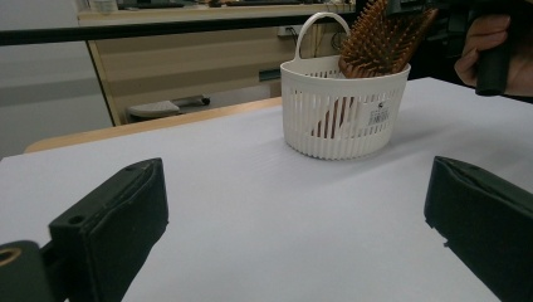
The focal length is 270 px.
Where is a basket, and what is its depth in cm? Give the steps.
Location: (340, 110)
Edges: (282, 73), (398, 106)
Span in the image = √((398 − 282)² + (106 − 73)²) = 121 px
True span ≈ 14.1 cm
Distance = focal length × true span ÷ span in the image = 270 × 14.1 ÷ 121 = 31.5 cm
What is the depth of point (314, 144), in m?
0.33
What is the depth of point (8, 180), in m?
0.31
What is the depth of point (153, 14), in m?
1.18
